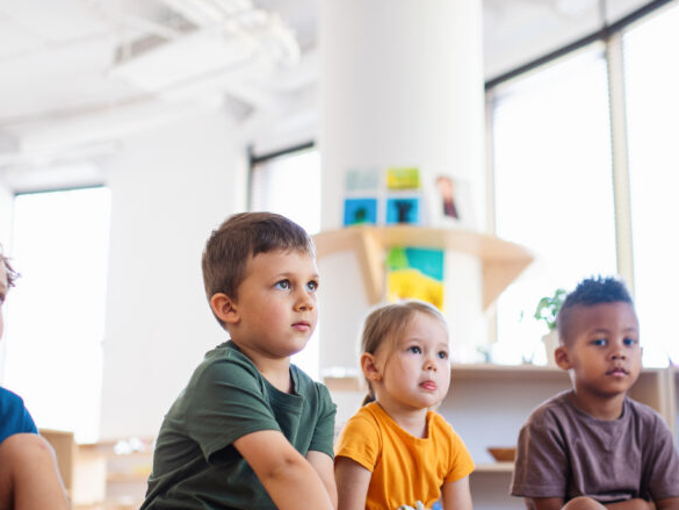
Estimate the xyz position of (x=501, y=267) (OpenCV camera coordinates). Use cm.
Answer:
(68, 5, 395)

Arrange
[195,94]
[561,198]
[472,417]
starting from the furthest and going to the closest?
[195,94], [561,198], [472,417]

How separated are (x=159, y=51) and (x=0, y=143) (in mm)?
2680

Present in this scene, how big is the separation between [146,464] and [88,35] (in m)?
2.92

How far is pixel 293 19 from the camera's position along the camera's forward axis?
6.40m

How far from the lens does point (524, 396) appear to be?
121 inches

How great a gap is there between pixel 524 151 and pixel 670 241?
1.26 metres

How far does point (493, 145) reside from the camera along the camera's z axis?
6065mm

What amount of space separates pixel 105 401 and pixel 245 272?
5975 millimetres

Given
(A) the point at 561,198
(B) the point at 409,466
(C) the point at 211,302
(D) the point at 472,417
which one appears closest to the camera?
(C) the point at 211,302

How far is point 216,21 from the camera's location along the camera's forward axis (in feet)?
18.6

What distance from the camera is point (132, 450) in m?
6.43

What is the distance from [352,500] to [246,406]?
1.59 feet

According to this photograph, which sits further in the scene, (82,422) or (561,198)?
(82,422)

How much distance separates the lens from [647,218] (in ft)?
16.6

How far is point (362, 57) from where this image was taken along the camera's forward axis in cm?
392

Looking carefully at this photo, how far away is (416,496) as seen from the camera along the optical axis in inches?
70.9

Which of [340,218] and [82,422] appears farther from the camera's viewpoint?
[82,422]

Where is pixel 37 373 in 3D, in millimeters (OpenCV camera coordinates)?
(-2415, 953, 7691)

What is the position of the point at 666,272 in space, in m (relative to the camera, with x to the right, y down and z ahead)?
(1.71, 0.09, 4.88)

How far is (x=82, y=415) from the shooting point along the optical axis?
290 inches

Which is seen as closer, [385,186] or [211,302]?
[211,302]

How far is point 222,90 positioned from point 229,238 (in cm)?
522
